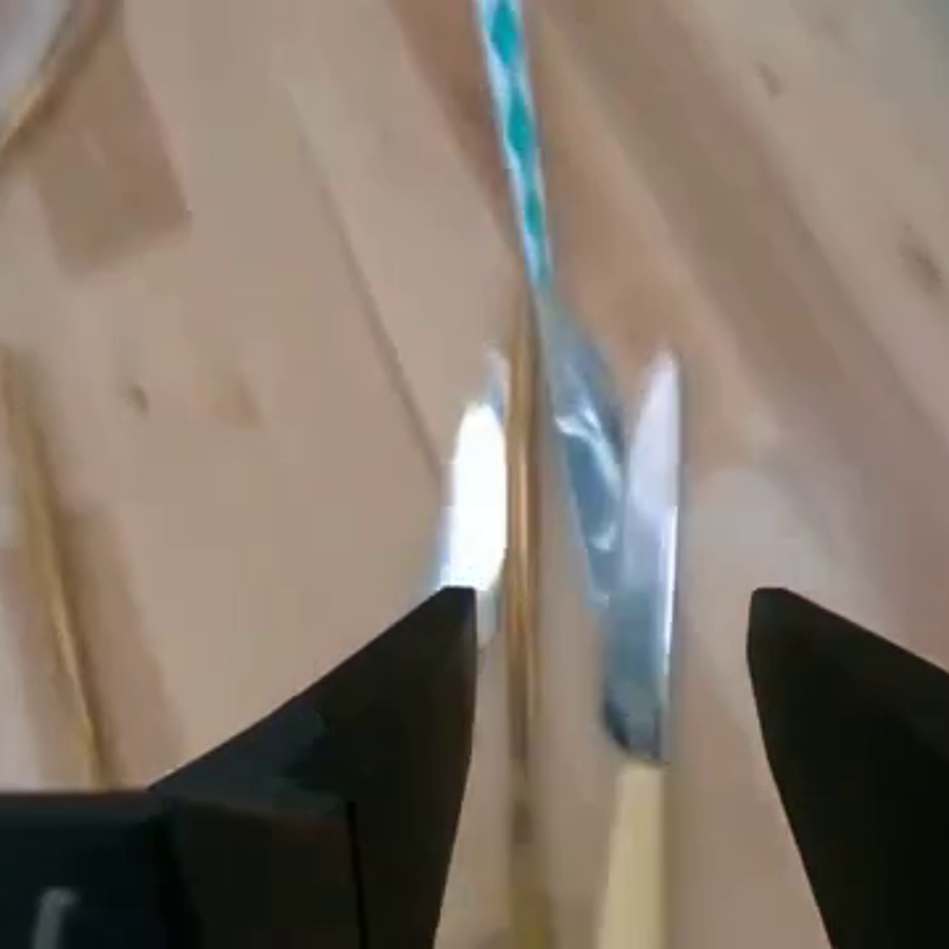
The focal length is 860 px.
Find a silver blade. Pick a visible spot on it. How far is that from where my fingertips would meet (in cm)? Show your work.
Where the fingertips would meet: at (617, 623), depth ≈ 10.9 cm
Silver blade: at (639, 618), depth ≈ 22.3 cm
Ahead = object depth − fingertip depth = 22.3 − 10.9 = 11.4 cm
Right of the fingertips ≈ 1.7 cm
Down from the fingertips ≈ 1.8 cm
Total distance = √(ahead² + right² + down²) = √(11.4² + 1.7² + 1.8²) = 11.7 cm
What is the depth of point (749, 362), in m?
0.239
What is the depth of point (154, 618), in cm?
23.6
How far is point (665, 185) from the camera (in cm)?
25.6
